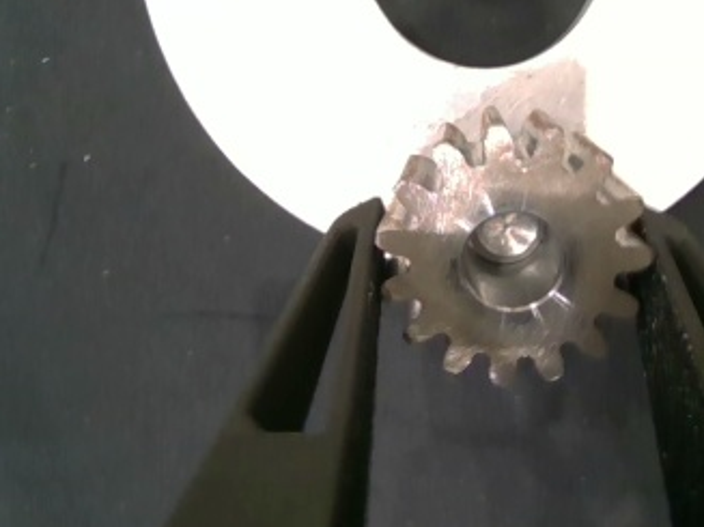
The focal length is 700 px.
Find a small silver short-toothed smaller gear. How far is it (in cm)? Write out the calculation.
Position in the image: (511, 239)
Edges: (407, 164), (596, 318)
Apparent size = √((596 − 407)² + (318 − 164)²) = 244 px
Physical size ≈ 3.8 cm
Distance from the camera = focal length × physical size ÷ apparent size = 700 × 3.8 ÷ 244 = 10.9 cm
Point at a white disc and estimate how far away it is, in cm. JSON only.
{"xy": [319, 95], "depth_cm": 15.3}
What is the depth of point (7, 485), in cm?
17.1
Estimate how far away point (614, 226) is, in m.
0.10
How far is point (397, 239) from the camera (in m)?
0.11
